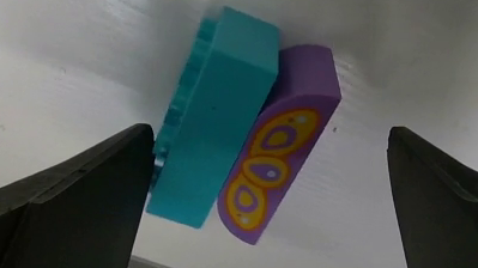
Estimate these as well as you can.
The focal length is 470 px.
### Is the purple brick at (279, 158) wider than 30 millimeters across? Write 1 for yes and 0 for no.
0

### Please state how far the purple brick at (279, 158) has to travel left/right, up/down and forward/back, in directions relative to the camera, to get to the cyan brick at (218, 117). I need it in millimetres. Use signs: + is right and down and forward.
-17, -13, -9

